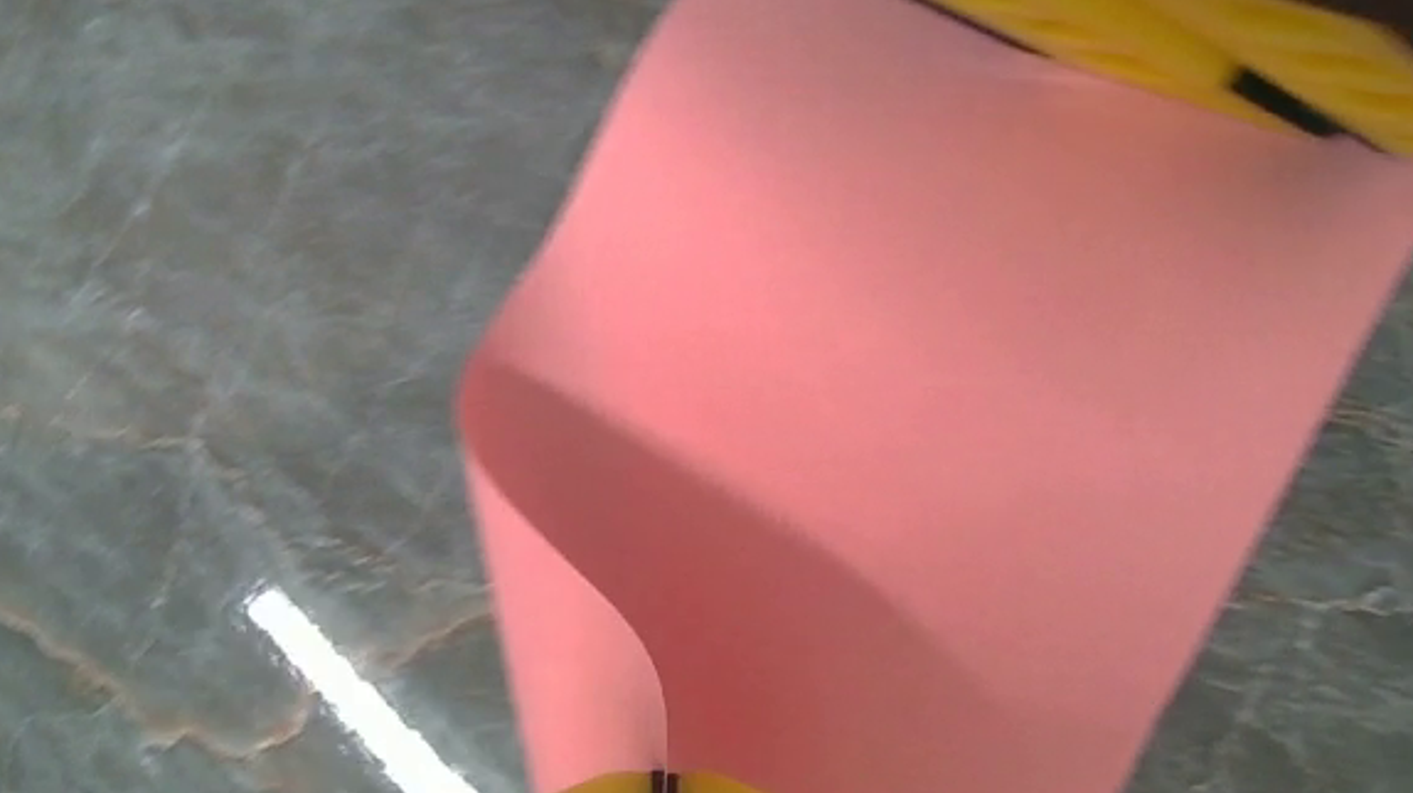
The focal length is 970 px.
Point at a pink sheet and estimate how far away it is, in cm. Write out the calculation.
Position in the image: (916, 358)
Opposite edges: (549, 239), (1218, 603)
Span in the image = √((1218 - 549)² + (603 - 239)²) = 762 px
Physical span ≈ 9.7 cm
Distance = focal length · physical span / span in the image = 970 · 9.7 / 762 = 12.3 cm
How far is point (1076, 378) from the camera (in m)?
0.119
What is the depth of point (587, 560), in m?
0.130
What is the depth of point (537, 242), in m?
0.135
